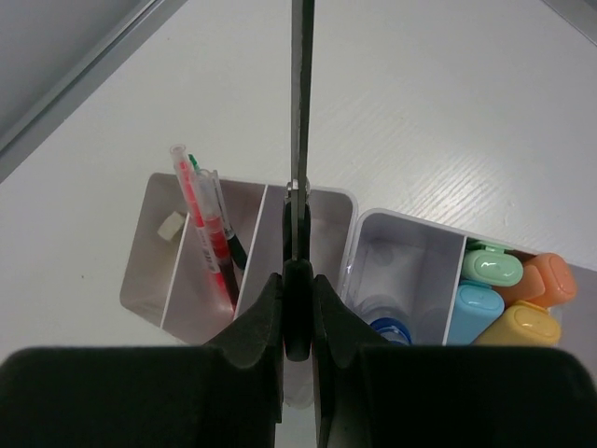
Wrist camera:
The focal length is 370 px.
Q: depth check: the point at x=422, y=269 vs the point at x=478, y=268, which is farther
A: The point at x=422, y=269.
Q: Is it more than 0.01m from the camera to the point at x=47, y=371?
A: Yes.
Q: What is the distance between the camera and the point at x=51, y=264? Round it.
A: 0.33m.
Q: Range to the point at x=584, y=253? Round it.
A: 0.26m.
